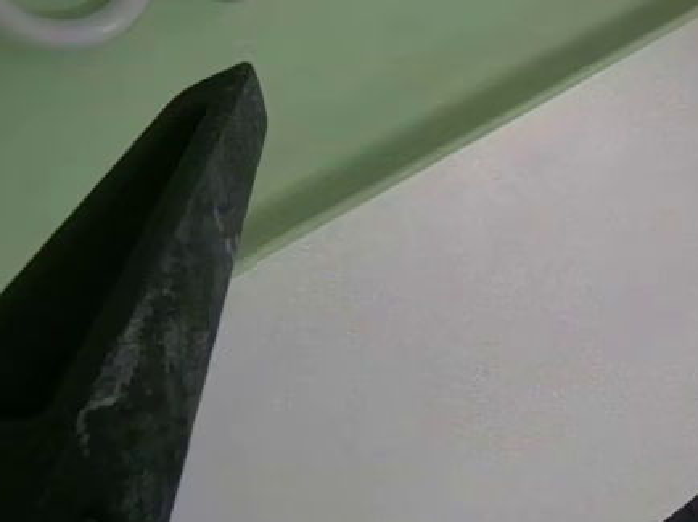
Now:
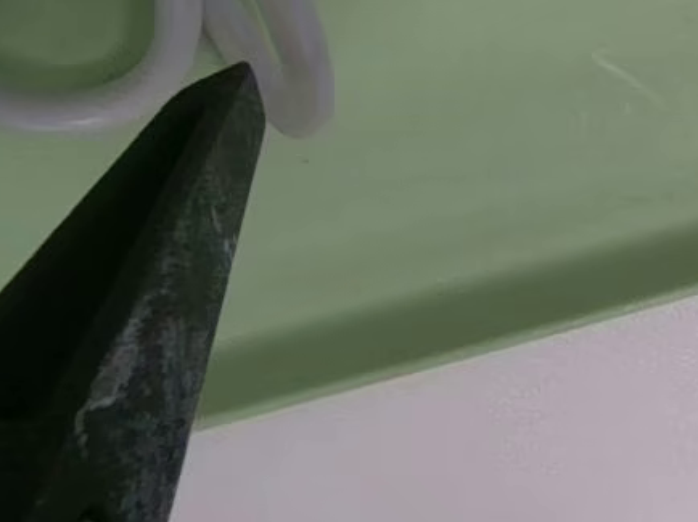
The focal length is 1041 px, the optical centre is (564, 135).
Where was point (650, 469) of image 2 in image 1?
[598, 278]
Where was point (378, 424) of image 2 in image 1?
[371, 279]
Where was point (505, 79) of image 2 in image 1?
out of view
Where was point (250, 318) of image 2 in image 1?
hidden
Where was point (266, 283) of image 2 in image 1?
hidden
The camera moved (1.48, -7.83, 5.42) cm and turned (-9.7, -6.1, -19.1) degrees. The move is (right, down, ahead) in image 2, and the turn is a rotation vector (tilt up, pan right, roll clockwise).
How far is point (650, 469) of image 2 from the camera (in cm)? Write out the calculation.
Same point in image 1: (598, 278)
Lens distortion: small
Corrected for the turn = (598, 278) rotated by (9.7, 6.1, 19.1) degrees = (687, 126)
Parallax in y = 126 - 469 = -343 px
Pixels from centre = 126 - 135 = -9 px
Depth = (focal length × move down - pixels from centre × move ahead) / parallax = (1041 × (-7.83) - (-9) × 5.42) / (-343) = (-8151.03 - (-48.78)) / (-343) = -8102.25 / (-343) = 23.6 cm
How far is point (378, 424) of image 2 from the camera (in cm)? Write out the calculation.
Same point in image 1: (371, 279)
Lens distortion: small
Corrected for the turn = (371, 279) rotated by (9.7, 6.1, 19.1) degrees = (476, 53)
Parallax in y = 53 - 424 = -371 px
Pixels from centre = 53 - 135 = -82 px
Depth = (focal length × move down - pixels from centre × move ahead) / parallax = (1041 × (-7.83) - (-82) × 5.42) / (-371) = (-8151.03 - (-444.44)) / (-371) = -7706.59 / (-371) = 20.8 cm
